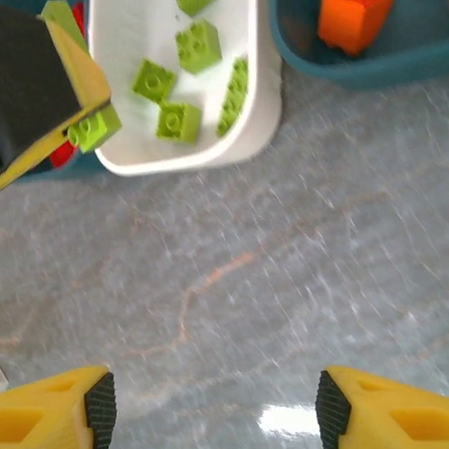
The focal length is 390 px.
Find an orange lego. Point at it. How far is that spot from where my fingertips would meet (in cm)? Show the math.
Where the fingertips would meet: at (215, 383), depth: about 9.3 cm
Orange lego: at (352, 22), depth: about 24.6 cm
Forward = object depth - fingertip depth = 24.6 - 9.3 = 15.3 cm
Right of the fingertips: about 8.7 cm
Down from the fingertips: about -17.0 cm
Straight-line distance = sqrt(forward^2 + right^2 + down^2) = sqrt(15.3^2 + 8.7^2 + (-17.0)^2) = 24.5 cm
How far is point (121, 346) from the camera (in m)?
0.406
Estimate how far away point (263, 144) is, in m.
0.298
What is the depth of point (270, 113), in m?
0.276
